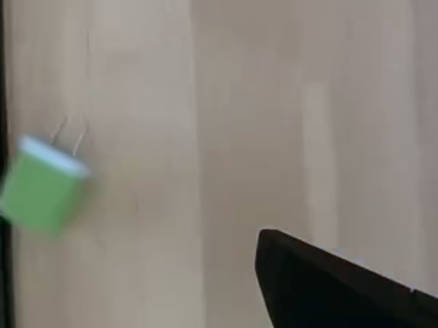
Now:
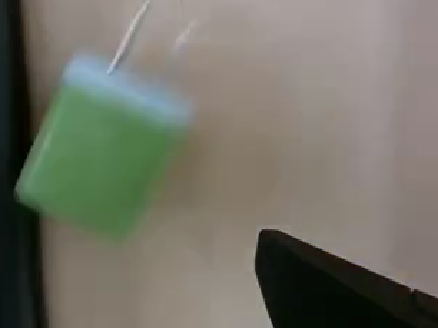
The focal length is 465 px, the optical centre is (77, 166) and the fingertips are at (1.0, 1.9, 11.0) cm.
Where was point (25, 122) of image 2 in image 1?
[1, 169]
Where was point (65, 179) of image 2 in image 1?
[22, 203]
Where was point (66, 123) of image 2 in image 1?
[22, 171]
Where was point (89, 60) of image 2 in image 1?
[35, 141]
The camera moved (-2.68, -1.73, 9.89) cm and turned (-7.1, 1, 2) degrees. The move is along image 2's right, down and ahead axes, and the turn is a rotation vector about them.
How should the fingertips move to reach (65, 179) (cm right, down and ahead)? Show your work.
In image 1: (22, 203)
Lens distortion: small
Without the rotation = (22, 203) rotated by (7.1, -1, -2) degrees = (14, 147)
Parallax in x = 14 - 65 = -51 px
Pixels from centre = 14 - 77 = -63 px
Depth = (focal length * move right - pixels from centre * move ahead) / parallax = (465 * (-2.68) - (-63) * 9.89) / (-51) = (-1246.2 - (-623.07)) / (-51) = -623.13 / (-51) = 12.2 cm
Right of the camera = (x - centre x) * depth / focal length = (65 - 77) * 12.2 / 465 = -0.3 cm
Down from the camera = (y - centre y) * depth / focal length = (179 - 166) * 12.2 / 465 = 0.3 cm
Offset = (right, down, depth) - fingertips = (-0.3, 0.3, 12.2) - (1.0, 1.9, 11.0) = (-1.3, -1.6, 1.2) cm
Between the fingers? no
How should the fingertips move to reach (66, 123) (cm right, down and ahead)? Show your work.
In image 1: (22, 171)
Lens distortion: small
Without the rotation = (22, 171) rotated by (7.1, -1, -2) degrees = (13, 115)
Parallax in x = 13 - 66 = -53 px
Pixels from centre = 13 - 77 = -64 px
Depth = (focal length * move right - pixels from centre * move ahead) / parallax = (465 * (-2.68) - (-64) * 9.89) / (-53) = (-1246.2 - (-632.96)) / (-53) = -613.24 / (-53) = 11.6 cm
Right of the camera = (x - centre x) * depth / focal length = (66 - 77) * 11.6 / 465 = -0.3 cm
Down from the camera = (y - centre y) * depth / focal length = (123 - 166) * 11.6 / 465 = -1.1 cm
Offset = (right, down, depth) - fingertips = (-0.3, -1.1, 11.6) - (1.0, 1.9, 11.0) = (-1.3, -3.0, 0.6) cm
Between the fingers? no
